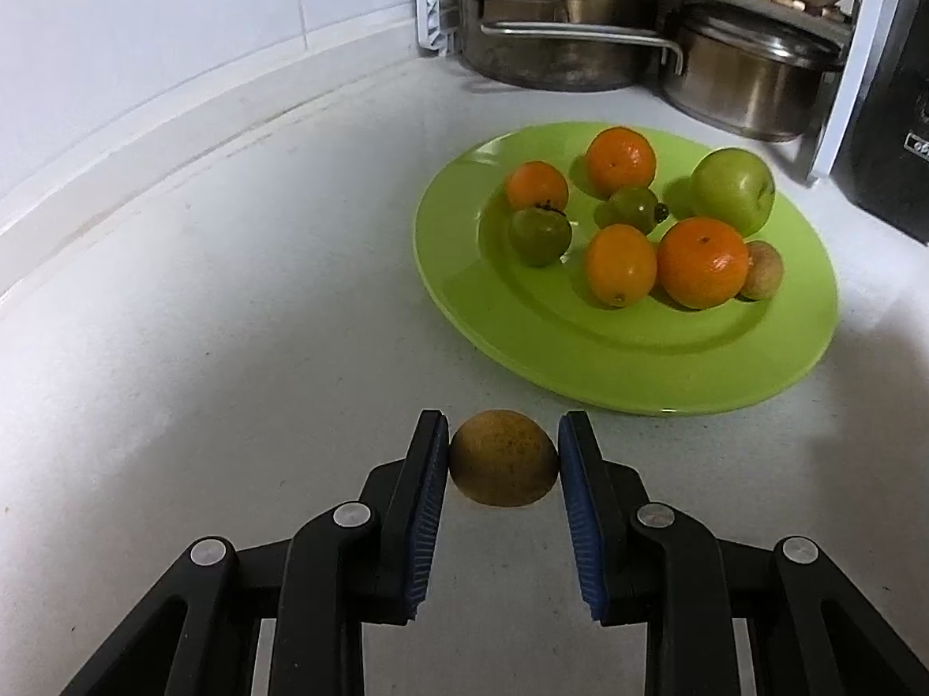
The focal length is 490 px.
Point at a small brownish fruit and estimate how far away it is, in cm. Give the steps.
Location: (503, 458)
Edge pixels: (503, 409), (503, 507)
Size in the image = 507 - 409 = 98 px
True size ≈ 2.4 cm
Distance = focal length * true size / size in the image = 490 * 2.4 / 98 = 12.0 cm
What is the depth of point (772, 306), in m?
0.21
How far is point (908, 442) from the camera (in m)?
0.16
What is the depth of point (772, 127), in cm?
34.9
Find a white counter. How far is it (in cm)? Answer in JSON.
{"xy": [154, 366], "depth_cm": 18.9}
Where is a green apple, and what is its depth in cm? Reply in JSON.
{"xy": [734, 190], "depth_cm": 22.4}
